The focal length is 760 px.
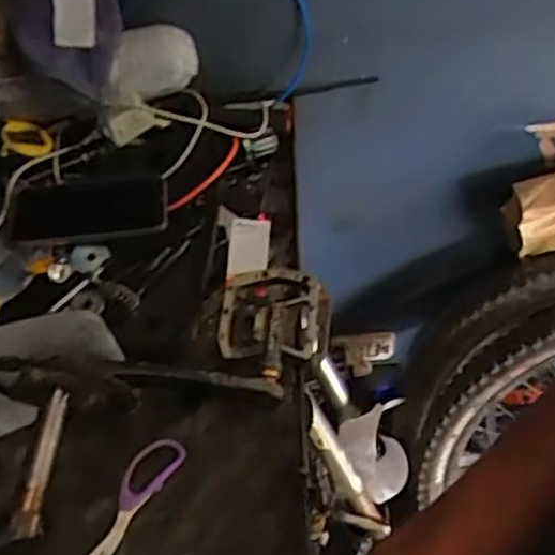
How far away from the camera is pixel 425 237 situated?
116.6 centimetres

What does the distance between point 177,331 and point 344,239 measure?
0.499m

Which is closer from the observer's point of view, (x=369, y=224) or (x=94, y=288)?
(x=94, y=288)

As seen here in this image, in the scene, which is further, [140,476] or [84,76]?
[84,76]

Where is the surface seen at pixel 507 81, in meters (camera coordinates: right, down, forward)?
(0.302, -0.257, 0.996)

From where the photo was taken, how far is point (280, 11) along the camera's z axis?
850 millimetres

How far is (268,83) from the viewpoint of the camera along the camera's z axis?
37.24 inches

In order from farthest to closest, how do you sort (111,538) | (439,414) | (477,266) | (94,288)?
(477,266) → (439,414) → (94,288) → (111,538)

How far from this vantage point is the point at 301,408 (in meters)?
0.685

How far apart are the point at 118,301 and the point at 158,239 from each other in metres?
0.074

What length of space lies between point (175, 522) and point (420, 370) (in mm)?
625

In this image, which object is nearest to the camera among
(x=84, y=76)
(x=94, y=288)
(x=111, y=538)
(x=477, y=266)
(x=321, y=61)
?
(x=111, y=538)

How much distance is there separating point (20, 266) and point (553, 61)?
0.707 m

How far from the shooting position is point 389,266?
3.941 feet

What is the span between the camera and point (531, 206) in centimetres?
98.8

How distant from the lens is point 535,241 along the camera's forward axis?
1038 mm

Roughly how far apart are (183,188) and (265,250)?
4.52 inches

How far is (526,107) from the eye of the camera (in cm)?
100.5

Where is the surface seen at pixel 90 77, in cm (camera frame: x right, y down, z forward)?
(-19.8, -21.2, 82.0)

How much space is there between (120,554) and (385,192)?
652mm

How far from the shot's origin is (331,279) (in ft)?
3.941

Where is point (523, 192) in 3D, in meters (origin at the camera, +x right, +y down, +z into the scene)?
(0.325, -0.112, 0.999)

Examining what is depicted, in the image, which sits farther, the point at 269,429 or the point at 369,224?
the point at 369,224
